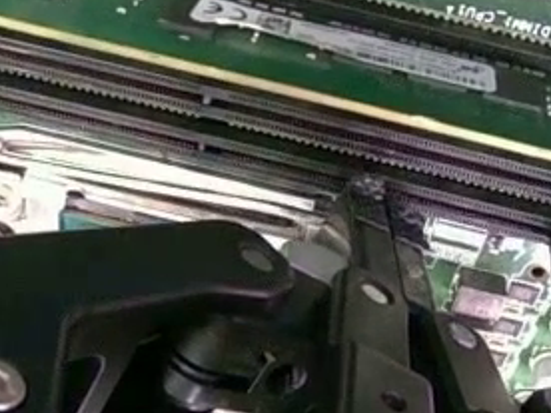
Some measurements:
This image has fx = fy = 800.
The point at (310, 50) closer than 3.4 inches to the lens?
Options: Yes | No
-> No
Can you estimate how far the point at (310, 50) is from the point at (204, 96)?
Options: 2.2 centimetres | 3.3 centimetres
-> 3.3 centimetres
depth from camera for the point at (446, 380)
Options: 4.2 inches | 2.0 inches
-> 4.2 inches
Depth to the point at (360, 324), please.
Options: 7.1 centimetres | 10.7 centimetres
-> 10.7 centimetres
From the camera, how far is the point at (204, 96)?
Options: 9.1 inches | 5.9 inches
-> 5.9 inches
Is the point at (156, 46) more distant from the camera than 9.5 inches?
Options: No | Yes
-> No
